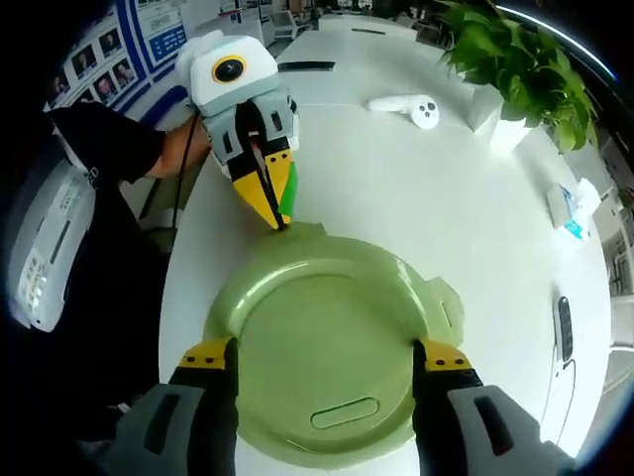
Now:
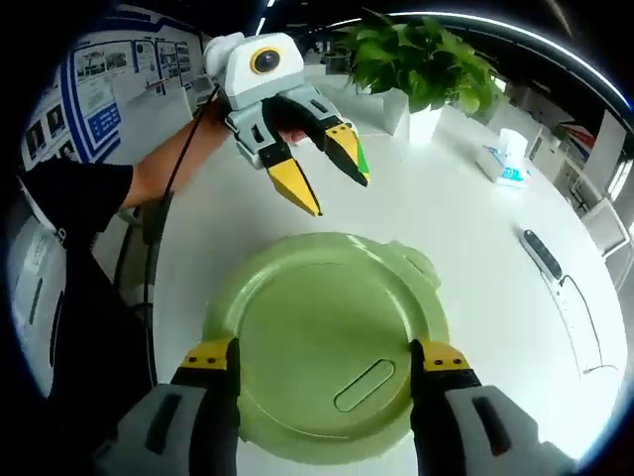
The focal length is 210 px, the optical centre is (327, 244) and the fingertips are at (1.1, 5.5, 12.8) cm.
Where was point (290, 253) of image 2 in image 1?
[305, 258]
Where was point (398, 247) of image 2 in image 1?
[440, 288]
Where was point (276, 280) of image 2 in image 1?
[287, 284]
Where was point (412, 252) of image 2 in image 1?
[450, 297]
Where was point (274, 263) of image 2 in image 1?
[287, 266]
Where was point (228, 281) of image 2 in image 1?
[237, 278]
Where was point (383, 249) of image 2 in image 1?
[422, 285]
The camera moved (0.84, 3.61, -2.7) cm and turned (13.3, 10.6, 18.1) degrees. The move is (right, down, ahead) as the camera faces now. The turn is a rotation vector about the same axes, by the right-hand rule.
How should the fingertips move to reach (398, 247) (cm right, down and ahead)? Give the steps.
Match in image 1: (440, 288)
Lens distortion: large, but it mostly cancels out here
Corrected for the turn = (440, 288) rotated by (-13.3, -10.6, -18.1) degrees = (414, 304)
Shift in y = 304 - 247 = 57 px
Pixels from centre = 304 - 244 = 60 px
Depth = (focal length × move down - pixels from centre × move ahead) / shift = (210 × 3.61 - 60 × (-2.7)) / 57 = (758.1 - (-162)) / 57 = 920.1 / 57 = 16.1 cm
Right of the camera ≈ 5.7 cm
Down from the camera ≈ 0.2 cm
Offset = (right, down, depth) - fingertips = (5.7, 0.2, 16.1) - (1.1, 5.5, 12.8) = (4.6, -5.3, 3.3) cm
Between the fingers? no
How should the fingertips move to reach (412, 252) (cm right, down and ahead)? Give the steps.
Match in image 1: (450, 297)
Lens distortion: large, but it mostly cancels out here
Corrected for the turn = (450, 297) rotated by (-13.3, -10.6, -18.1) degrees = (426, 309)
Shift in y = 309 - 252 = 57 px
Pixels from centre = 309 - 244 = 65 px
Depth = (focal length × move down - pixels from centre × move ahead) / shift = (210 × 3.61 - 65 × (-2.7)) / 57 = (758.1 - (-175.5)) / 57 = 933.6 / 57 = 16.4 cm
Right of the camera ≈ 7.0 cm
Down from the camera ≈ 0.6 cm
Offset = (right, down, depth) - fingertips = (7.0, 0.6, 16.4) - (1.1, 5.5, 12.8) = (5.9, -4.9, 3.6) cm
Between the fingers? no
